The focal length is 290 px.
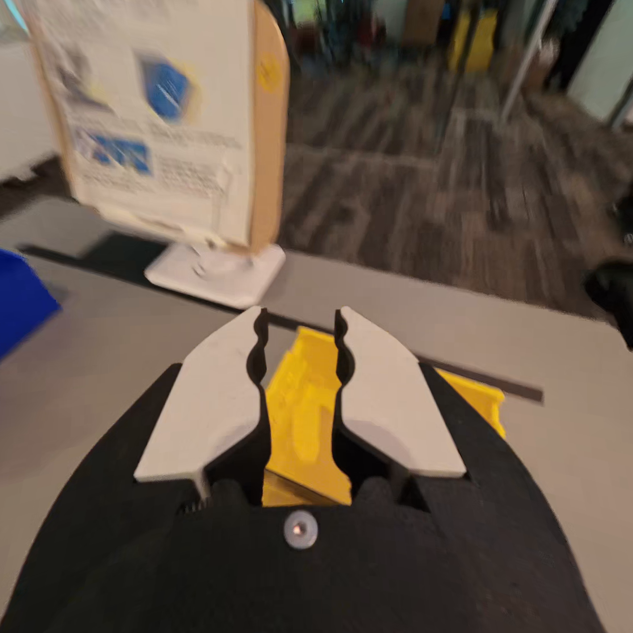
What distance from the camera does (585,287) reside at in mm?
1530

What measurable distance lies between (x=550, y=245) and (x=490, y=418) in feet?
6.433

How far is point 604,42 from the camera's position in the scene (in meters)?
3.086

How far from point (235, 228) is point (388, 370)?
12.61 inches

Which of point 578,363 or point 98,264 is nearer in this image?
point 578,363

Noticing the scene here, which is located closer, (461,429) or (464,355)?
(461,429)

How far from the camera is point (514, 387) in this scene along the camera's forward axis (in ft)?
1.321

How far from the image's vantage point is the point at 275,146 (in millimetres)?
312

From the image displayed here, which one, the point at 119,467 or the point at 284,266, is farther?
the point at 284,266

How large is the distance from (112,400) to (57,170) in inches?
123.58

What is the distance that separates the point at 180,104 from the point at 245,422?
1.244 feet

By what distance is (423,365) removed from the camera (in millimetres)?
95

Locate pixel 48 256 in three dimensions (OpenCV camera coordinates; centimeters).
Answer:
(-53.8, -11.8, 56.7)

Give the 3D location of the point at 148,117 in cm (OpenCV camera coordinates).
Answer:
(-19.5, -22.9, 33.8)

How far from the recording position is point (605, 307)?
1.435 meters

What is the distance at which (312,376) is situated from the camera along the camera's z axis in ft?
1.252

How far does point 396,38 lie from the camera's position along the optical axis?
4.707 meters

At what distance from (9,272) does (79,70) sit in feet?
0.910

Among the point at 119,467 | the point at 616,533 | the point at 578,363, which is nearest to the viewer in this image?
the point at 119,467

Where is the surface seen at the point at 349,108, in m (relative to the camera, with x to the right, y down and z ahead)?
(0.358, -2.340, 3.405)

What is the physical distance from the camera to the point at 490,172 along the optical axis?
2363 mm

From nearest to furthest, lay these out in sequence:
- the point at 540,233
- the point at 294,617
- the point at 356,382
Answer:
the point at 294,617
the point at 356,382
the point at 540,233

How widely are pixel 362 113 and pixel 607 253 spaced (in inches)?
104.46
